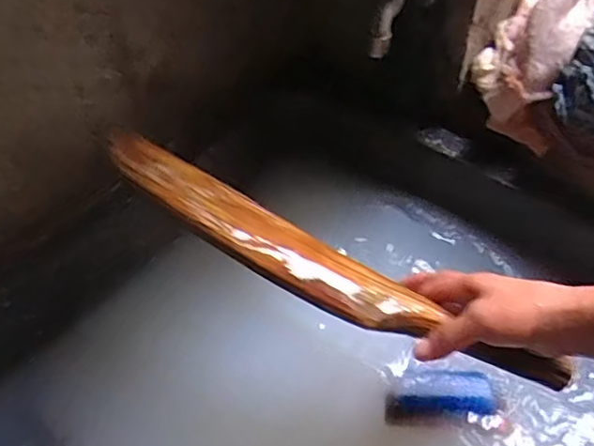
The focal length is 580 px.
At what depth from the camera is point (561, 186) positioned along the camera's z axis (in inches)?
22.98

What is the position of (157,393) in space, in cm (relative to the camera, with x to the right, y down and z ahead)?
(-12.6, 15.4, 52.0)

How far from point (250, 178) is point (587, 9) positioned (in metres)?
0.390

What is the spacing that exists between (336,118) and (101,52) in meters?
0.282

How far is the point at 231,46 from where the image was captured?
641mm

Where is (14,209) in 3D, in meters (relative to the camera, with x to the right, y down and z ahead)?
(-0.242, -0.011, 0.510)

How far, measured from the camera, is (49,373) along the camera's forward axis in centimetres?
54.5

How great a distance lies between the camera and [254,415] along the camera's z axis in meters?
0.517

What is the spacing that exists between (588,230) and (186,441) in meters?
0.433

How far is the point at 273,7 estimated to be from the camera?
25.73 inches

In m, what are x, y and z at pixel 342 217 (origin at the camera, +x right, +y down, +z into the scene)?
(0.053, -0.006, 0.669)

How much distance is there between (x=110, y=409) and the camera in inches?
20.40

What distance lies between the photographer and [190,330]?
0.540m

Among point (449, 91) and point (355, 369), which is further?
point (449, 91)

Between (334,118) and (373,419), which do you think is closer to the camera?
(373,419)

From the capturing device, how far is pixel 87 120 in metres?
0.539

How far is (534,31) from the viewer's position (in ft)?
1.798

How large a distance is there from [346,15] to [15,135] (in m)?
0.371

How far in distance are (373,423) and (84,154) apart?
0.363 meters

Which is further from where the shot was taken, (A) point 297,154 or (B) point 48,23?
(A) point 297,154

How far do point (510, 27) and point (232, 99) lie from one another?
31.2cm

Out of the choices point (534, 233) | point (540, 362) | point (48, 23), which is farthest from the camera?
point (534, 233)

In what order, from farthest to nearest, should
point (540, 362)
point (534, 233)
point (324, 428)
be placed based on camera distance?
point (534, 233)
point (324, 428)
point (540, 362)
